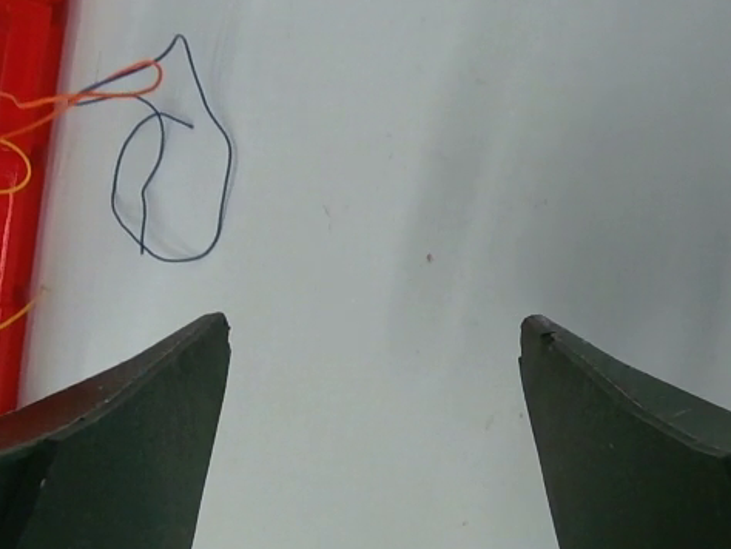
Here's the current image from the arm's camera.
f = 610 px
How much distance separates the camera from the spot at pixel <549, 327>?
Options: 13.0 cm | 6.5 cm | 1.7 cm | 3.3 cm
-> 13.0 cm
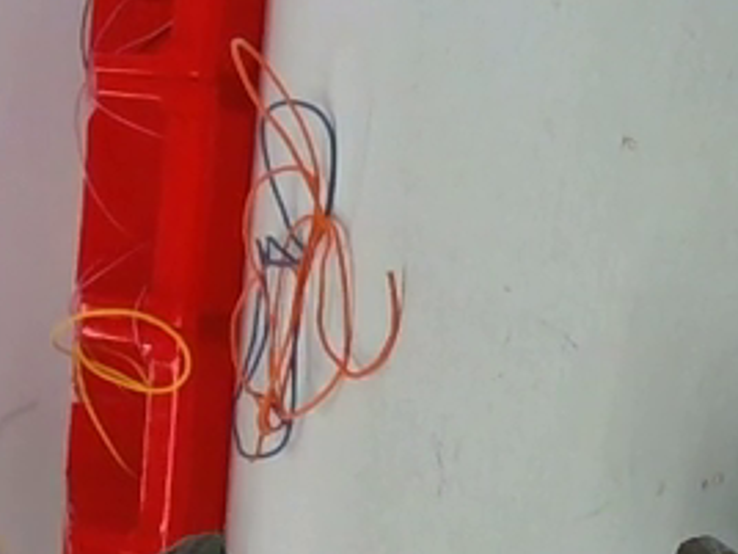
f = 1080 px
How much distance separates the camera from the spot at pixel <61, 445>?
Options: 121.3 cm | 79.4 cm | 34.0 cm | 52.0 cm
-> 79.4 cm
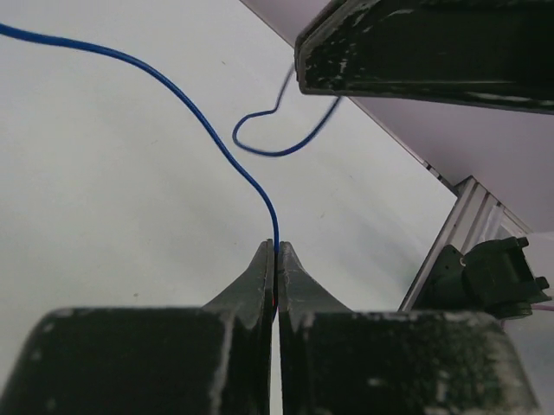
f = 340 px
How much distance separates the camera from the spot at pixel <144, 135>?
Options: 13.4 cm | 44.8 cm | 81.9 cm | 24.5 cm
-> 44.8 cm
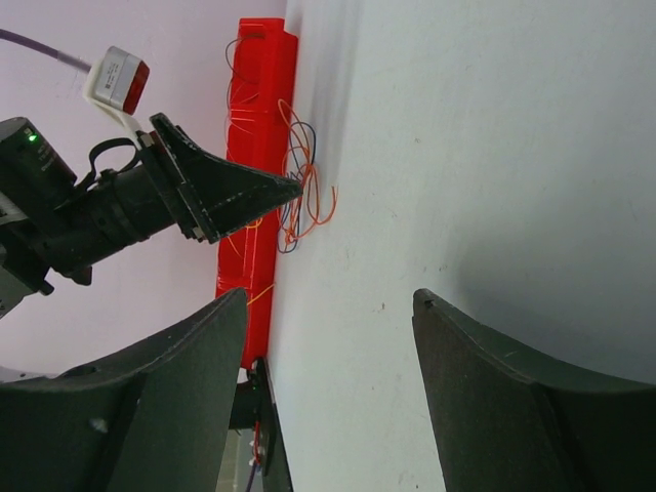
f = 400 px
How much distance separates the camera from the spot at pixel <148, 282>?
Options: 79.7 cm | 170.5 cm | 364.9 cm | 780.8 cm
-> 79.7 cm
